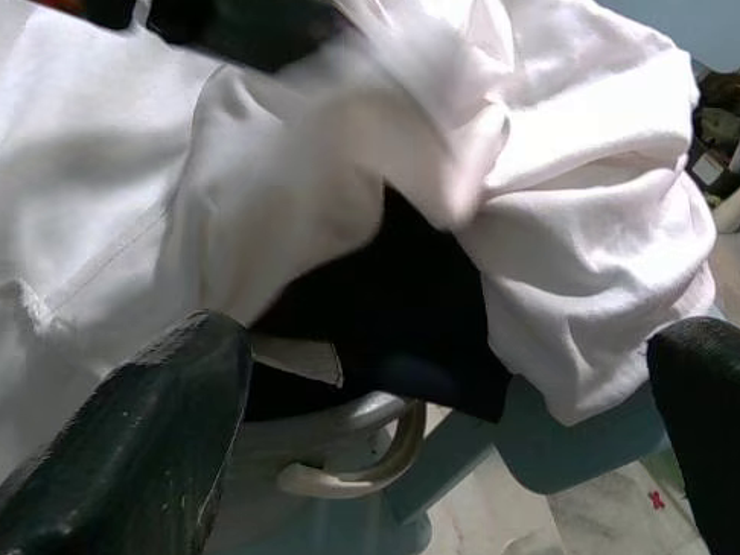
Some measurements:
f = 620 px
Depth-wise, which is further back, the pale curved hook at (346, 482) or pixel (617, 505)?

Pixel (617, 505).

